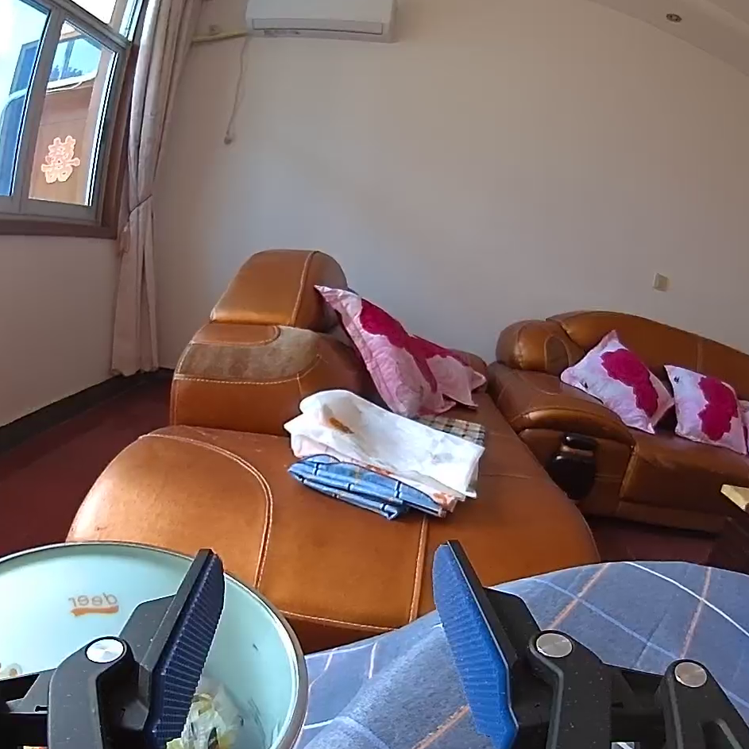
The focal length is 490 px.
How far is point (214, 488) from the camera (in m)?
0.884
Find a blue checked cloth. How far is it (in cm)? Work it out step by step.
Pixel: (349, 482)
Opposite edges: (296, 462), (428, 513)
Apparent size = sqrt((428 - 296)^2 + (513 - 462)^2) = 142 px
True size: about 26.4 cm
Distance = focal length * true size / apparent size = 490 * 26.4 / 142 = 91.1 cm
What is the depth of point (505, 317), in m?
2.465
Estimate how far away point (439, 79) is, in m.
2.119
